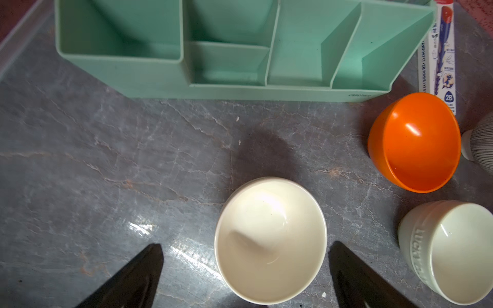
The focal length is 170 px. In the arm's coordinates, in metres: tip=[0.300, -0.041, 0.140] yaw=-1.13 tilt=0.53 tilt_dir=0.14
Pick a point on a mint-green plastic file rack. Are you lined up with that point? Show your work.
Mint-green plastic file rack: at (322, 50)
Spot straight below the gripper: (227, 197)
Offset right in the image: about 0.113 m
Offset up in the image: about 0.172 m
Image right, in the arm's axes = (cos(yaw), sin(yaw)) = (cos(-1.13), sin(-1.13)) = (0.427, -0.904)
Image up, in the arm's axes = (-sin(yaw), cos(yaw)) = (0.904, 0.427)
Move = offset right * image right + offset up * image up = 0.113 * (0.427, -0.904) + 0.172 * (0.904, 0.427) = (0.204, -0.029) m
Target = tip + move = (0.300, -0.041) + (0.204, -0.029) = (0.504, -0.070) m
Distance to move = sqrt(0.204^2 + (-0.029)^2) = 0.206 m
Lined up (within 0.02 m)? 0.206 >= 0.02, so no
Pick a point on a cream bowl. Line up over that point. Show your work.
Cream bowl: at (271, 229)
Spot straight below the gripper: (227, 197)
Offset right in the image: about 0.048 m
Offset up in the image: about -0.029 m
Image right, in the arm's axes = (cos(yaw), sin(yaw)) = (cos(-1.13), sin(-1.13)) = (0.427, -0.904)
Image up, in the arm's axes = (-sin(yaw), cos(yaw)) = (0.904, 0.427)
Move = offset right * image right + offset up * image up = 0.048 * (0.427, -0.904) + (-0.029) * (0.904, 0.427) = (-0.006, -0.056) m
Target = tip + move = (0.300, -0.041) + (-0.006, -0.056) = (0.294, -0.097) m
Distance to move = sqrt((-0.006)^2 + (-0.056)^2) = 0.056 m
Lined up before moving (within 0.02 m)? 0.056 >= 0.02, so no
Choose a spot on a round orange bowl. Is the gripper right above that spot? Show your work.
Round orange bowl: at (415, 133)
Spot straight below the gripper: (227, 197)
Offset right in the image: about 0.270 m
Offset up in the image: about 0.082 m
Image right, in the arm's axes = (cos(yaw), sin(yaw)) = (cos(-1.13), sin(-1.13)) = (0.427, -0.904)
Image up, in the arm's axes = (-sin(yaw), cos(yaw)) = (0.904, 0.427)
Move = offset right * image right + offset up * image up = 0.270 * (0.427, -0.904) + 0.082 * (0.904, 0.427) = (0.189, -0.209) m
Target = tip + move = (0.300, -0.041) + (0.189, -0.209) = (0.489, -0.250) m
Distance to move = sqrt(0.189^2 + (-0.209)^2) = 0.282 m
Lined up (within 0.02 m)? 0.282 >= 0.02, so no
